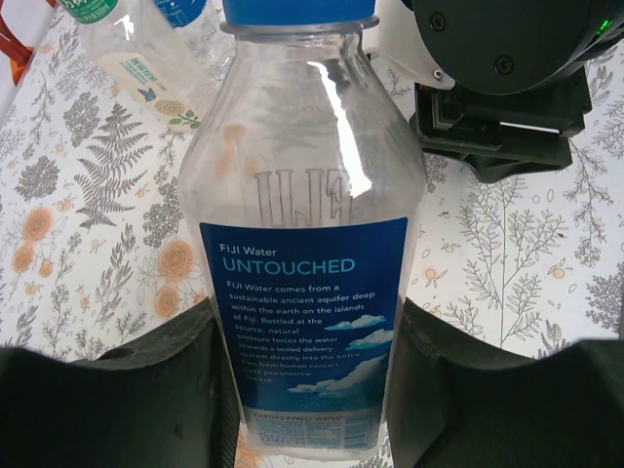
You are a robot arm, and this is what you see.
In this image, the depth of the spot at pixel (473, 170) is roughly 0.27 m.
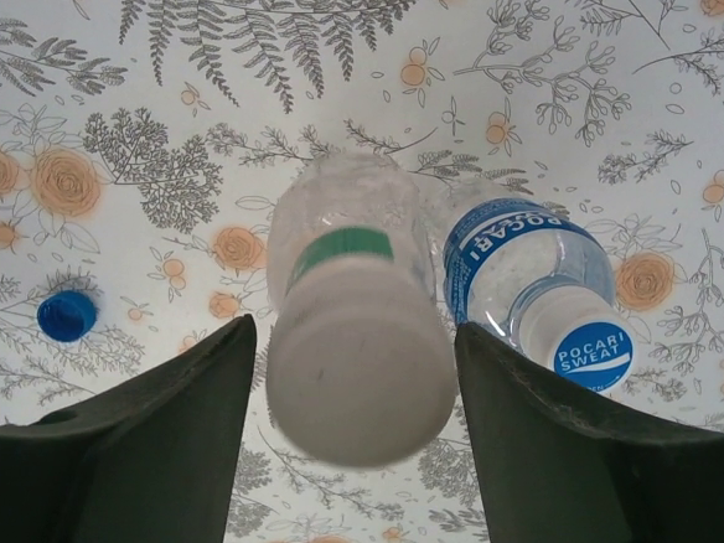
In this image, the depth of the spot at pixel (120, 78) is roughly 0.27 m.
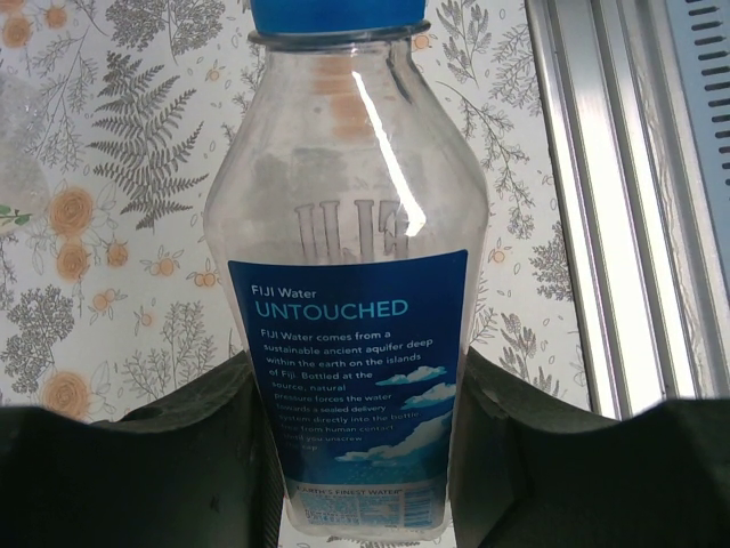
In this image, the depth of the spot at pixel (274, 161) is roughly 0.07 m.
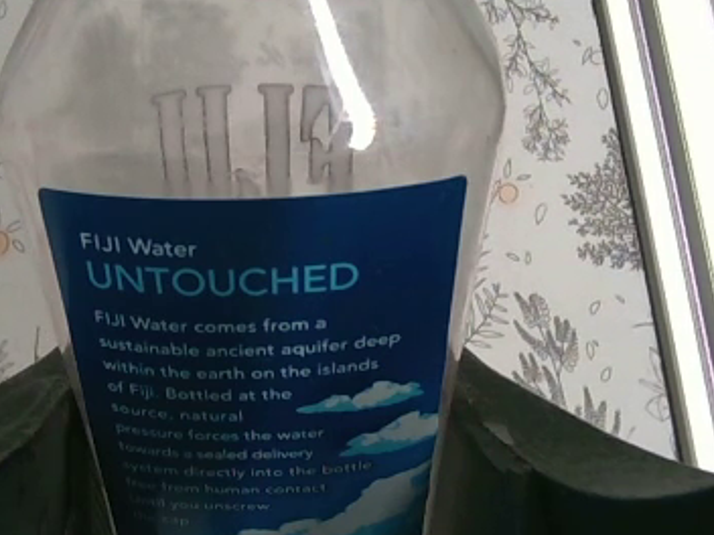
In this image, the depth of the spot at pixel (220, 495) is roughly 0.09 m.
